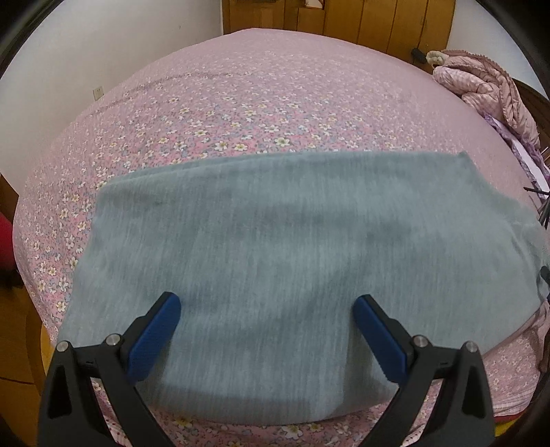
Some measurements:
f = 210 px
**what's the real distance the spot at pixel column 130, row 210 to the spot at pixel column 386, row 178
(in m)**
0.172

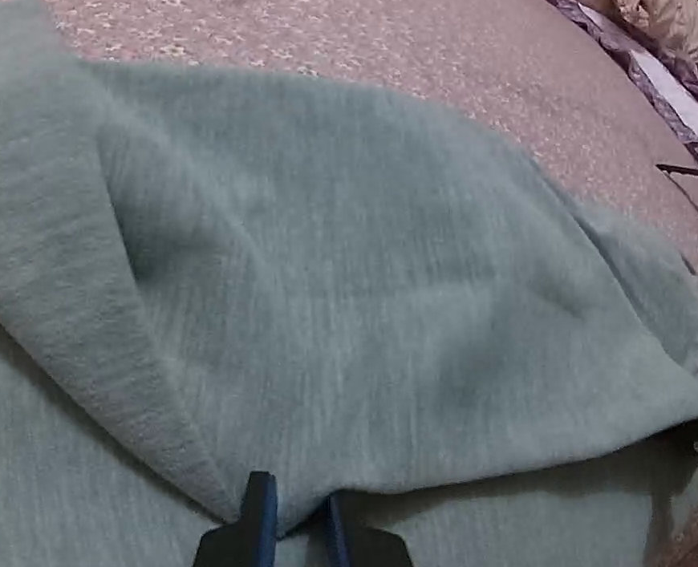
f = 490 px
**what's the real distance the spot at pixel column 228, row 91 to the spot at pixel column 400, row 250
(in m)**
0.088

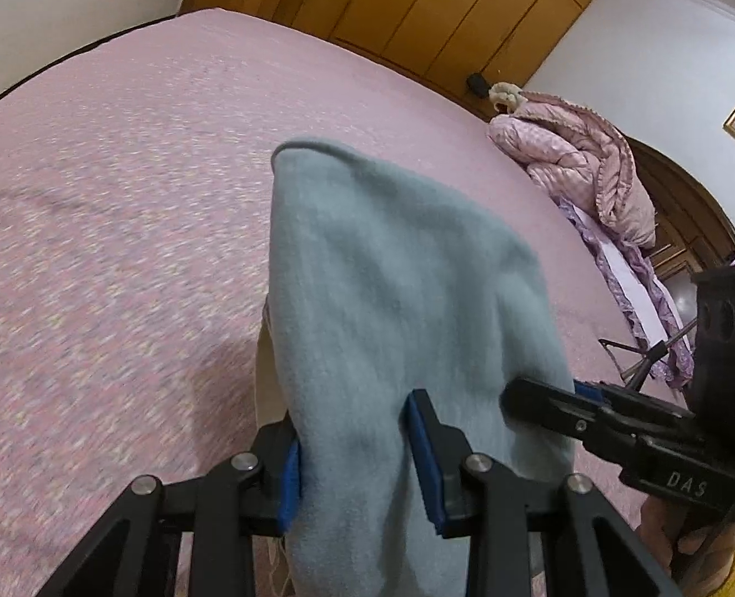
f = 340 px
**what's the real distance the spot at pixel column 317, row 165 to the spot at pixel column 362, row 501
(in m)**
0.121

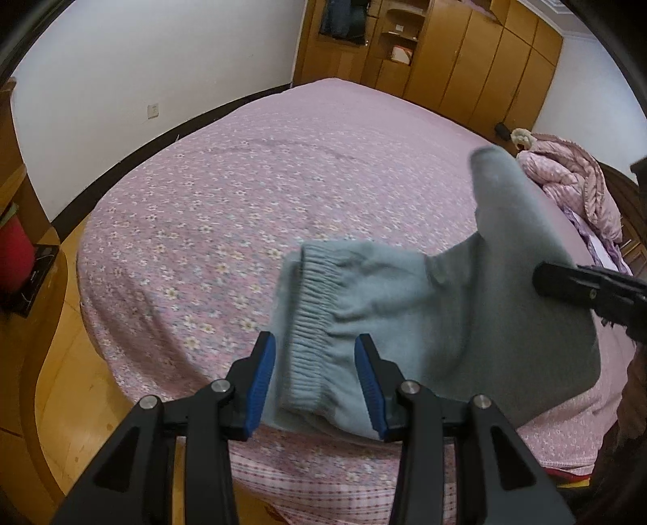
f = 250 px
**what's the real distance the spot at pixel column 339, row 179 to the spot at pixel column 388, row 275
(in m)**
0.163

